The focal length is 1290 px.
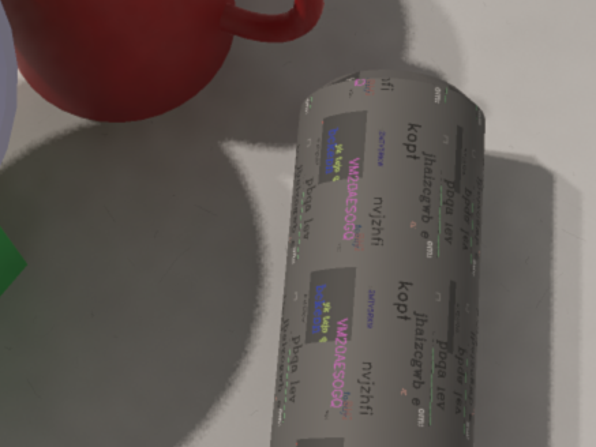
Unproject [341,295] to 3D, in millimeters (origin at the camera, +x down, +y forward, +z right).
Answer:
(21, 385, 13)

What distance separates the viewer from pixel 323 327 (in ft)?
1.26

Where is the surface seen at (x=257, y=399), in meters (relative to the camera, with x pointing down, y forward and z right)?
(0.060, 0.436, -0.014)

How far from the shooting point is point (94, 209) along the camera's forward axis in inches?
18.12

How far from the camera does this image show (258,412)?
0.43 m

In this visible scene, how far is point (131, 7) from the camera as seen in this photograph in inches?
15.69

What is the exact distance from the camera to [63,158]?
1.533 feet

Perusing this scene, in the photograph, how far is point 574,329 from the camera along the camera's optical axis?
44.1 centimetres

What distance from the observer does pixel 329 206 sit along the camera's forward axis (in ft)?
1.30

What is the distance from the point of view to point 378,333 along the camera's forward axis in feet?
1.24
